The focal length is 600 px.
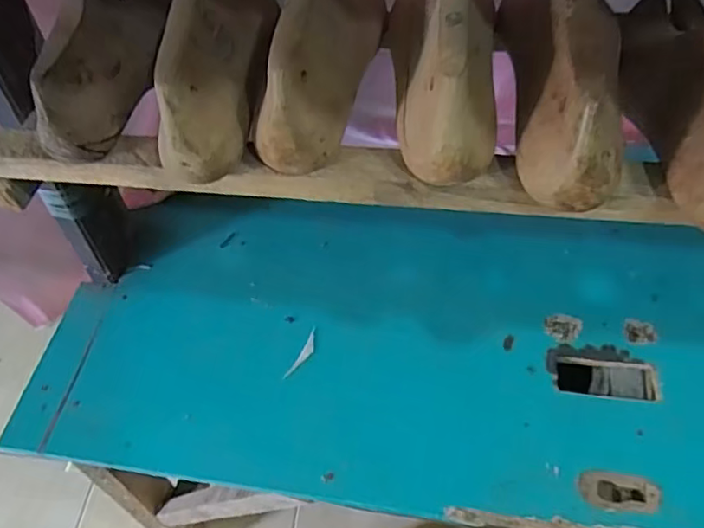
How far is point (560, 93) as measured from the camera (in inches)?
12.73

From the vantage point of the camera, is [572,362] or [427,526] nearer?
[572,362]

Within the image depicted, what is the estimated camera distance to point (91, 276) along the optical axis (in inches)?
24.85

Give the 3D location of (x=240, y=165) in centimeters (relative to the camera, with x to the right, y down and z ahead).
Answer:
(-7.3, -6.4, 38.1)

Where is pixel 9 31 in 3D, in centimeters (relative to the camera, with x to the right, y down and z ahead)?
(-25.3, -17.2, 42.6)

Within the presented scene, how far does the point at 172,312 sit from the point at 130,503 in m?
0.32

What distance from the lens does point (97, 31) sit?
39.1 cm

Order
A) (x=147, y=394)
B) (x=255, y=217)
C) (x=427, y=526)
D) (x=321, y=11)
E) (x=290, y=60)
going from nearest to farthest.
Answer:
(x=290, y=60) → (x=321, y=11) → (x=147, y=394) → (x=255, y=217) → (x=427, y=526)

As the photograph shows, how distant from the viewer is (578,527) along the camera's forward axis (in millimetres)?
481

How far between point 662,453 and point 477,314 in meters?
0.19

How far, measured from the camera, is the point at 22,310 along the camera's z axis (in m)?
0.64

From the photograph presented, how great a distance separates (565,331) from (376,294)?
0.18 metres

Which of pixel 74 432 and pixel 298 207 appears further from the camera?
pixel 298 207

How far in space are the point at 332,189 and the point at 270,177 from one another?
41 mm

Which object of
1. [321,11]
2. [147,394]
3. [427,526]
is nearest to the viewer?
[321,11]

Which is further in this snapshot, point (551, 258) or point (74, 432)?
point (551, 258)

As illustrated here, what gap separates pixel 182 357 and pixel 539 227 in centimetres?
38.9

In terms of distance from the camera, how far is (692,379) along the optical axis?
539mm

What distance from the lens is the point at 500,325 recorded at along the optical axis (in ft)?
1.91

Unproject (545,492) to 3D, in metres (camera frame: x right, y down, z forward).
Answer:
(0.157, 0.186, 0.496)

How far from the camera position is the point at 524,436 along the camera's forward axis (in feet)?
1.72

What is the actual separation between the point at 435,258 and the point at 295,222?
161 mm

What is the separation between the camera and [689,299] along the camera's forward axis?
0.58m
